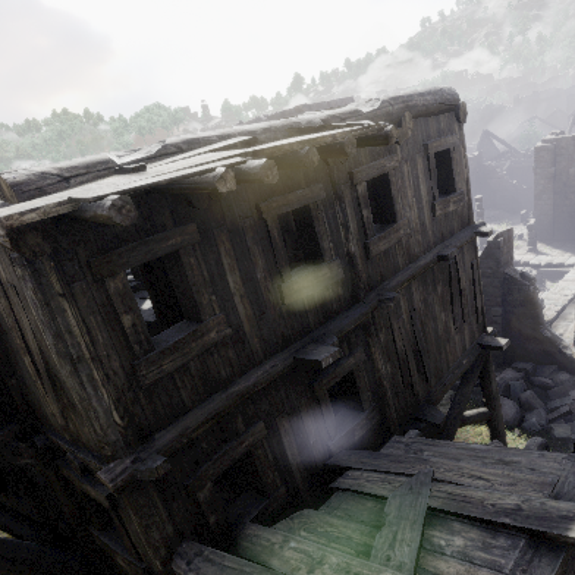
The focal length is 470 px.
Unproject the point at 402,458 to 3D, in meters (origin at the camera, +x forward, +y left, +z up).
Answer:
(6.36, -1.65, -2.44)

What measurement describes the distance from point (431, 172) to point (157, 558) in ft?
26.7

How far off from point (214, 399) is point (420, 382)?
514cm

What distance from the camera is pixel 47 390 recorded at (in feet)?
17.2

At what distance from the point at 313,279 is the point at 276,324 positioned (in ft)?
3.09

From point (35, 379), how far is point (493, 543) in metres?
5.33

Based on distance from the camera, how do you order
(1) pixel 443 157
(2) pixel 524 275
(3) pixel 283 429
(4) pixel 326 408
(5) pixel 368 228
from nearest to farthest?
1. (3) pixel 283 429
2. (4) pixel 326 408
3. (5) pixel 368 228
4. (1) pixel 443 157
5. (2) pixel 524 275

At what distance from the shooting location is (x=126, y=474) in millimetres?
4824

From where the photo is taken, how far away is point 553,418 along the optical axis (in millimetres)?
14206

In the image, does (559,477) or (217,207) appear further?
(217,207)

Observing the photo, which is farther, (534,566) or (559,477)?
(559,477)

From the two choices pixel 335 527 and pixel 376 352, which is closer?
pixel 335 527

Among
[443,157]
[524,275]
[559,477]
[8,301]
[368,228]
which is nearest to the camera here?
[559,477]

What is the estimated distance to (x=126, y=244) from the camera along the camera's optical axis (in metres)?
5.18

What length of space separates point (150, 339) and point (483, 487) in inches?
164

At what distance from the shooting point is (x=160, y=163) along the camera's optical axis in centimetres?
514

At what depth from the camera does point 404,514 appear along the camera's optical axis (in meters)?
5.00

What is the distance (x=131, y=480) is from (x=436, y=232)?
7506 mm

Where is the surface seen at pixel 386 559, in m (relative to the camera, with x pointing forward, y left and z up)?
(4.42, -1.01, -2.77)

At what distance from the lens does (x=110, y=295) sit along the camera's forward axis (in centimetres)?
498

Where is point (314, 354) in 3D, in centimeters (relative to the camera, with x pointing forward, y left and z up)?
(653, -39, -95)

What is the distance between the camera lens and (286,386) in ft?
22.1

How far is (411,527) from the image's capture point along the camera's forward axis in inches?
188
